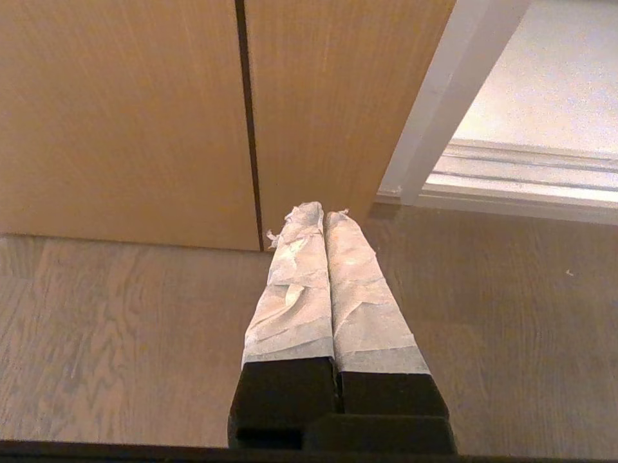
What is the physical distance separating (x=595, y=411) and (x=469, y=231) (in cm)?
35.0

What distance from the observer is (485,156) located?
80.0cm

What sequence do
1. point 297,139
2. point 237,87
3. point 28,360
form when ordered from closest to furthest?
point 237,87
point 297,139
point 28,360

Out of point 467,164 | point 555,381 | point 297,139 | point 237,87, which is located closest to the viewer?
point 237,87

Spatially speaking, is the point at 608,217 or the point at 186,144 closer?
the point at 186,144

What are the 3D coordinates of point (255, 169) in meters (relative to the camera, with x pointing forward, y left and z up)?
(0.520, 0.067, 0.077)

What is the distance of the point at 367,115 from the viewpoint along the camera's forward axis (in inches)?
16.53

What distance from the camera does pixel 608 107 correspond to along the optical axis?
86.3 centimetres

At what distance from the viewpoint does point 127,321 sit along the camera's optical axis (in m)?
0.690

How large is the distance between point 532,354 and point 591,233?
0.926 ft

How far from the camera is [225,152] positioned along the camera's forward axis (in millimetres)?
481

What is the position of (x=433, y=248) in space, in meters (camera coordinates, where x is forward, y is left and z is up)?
(0.792, -0.230, -0.032)

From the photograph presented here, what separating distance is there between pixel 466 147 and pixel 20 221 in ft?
2.632

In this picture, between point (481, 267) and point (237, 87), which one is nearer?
point (237, 87)

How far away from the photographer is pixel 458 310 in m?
0.745

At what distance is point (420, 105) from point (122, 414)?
0.635 m

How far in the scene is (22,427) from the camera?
0.611 meters

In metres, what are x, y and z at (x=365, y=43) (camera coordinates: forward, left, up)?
(0.345, -0.045, 0.153)

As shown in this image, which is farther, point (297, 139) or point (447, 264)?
point (447, 264)

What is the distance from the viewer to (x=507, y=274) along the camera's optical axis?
0.782 metres

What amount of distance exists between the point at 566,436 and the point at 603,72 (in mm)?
721

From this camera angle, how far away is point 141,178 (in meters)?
0.536

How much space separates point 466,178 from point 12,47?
2.291ft
